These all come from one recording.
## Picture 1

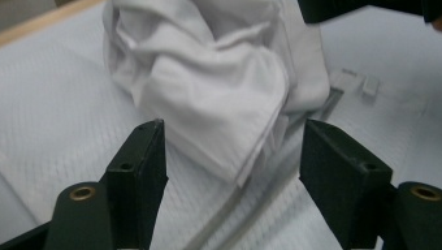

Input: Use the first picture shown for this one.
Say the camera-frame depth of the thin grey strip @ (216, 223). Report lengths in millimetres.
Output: 189 mm
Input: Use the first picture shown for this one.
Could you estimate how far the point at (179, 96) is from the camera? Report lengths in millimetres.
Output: 192 mm
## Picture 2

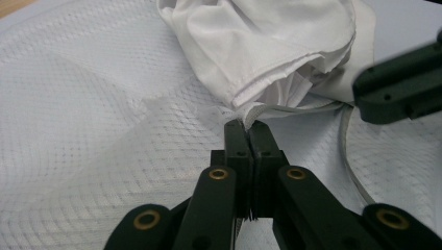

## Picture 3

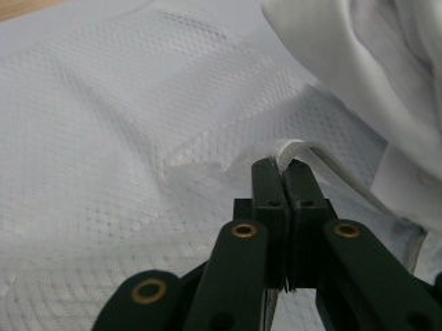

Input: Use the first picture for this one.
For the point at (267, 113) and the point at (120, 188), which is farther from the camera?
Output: the point at (267, 113)
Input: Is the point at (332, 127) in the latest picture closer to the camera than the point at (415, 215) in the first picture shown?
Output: no
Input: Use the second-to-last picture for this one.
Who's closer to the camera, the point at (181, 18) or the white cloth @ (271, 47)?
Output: the white cloth @ (271, 47)
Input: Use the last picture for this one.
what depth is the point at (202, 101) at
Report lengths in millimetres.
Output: 242 mm
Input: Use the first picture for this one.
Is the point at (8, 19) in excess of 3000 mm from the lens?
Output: no
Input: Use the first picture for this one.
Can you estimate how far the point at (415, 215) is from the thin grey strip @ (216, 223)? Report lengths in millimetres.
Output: 141 mm
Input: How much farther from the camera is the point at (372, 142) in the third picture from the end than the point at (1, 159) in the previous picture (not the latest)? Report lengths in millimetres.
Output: 65 mm
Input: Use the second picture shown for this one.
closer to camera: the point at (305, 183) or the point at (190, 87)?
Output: the point at (305, 183)
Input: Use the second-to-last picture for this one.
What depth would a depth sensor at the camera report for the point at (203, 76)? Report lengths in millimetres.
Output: 158 mm
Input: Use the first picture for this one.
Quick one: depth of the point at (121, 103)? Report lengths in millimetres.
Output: 270 mm
